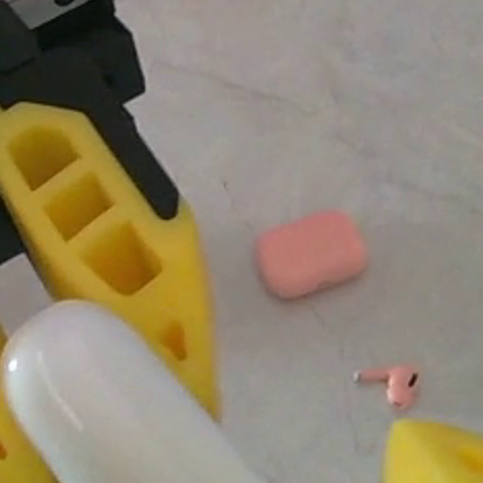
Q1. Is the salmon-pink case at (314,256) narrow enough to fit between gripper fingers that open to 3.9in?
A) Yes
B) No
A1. A

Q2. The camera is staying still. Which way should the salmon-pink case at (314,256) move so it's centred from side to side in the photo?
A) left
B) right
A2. A

